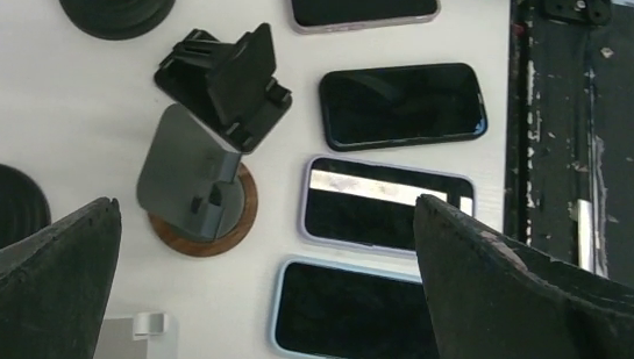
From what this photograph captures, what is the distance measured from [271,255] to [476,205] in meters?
0.186

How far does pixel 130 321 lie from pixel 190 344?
2.48 inches

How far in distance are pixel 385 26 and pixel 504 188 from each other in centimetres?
18.9

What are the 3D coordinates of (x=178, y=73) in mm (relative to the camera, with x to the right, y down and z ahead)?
(-123, -94, 433)

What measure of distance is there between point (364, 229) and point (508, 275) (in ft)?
1.110

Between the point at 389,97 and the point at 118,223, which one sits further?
the point at 389,97

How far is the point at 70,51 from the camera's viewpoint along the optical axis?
1.432 ft

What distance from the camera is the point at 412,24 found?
1.626ft

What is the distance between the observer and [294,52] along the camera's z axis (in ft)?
1.540

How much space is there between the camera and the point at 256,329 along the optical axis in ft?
1.342

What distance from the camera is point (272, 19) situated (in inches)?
18.66

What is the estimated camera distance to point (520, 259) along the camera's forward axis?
0.100 metres

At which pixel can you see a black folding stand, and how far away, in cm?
(230, 85), 37.0 cm

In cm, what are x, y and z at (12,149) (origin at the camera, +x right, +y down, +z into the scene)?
(-26.3, -2.6, 41.0)

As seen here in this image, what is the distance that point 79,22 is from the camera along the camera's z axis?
0.432m

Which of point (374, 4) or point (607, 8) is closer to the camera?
point (374, 4)

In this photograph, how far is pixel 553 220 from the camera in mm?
470

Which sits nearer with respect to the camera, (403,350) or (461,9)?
(403,350)
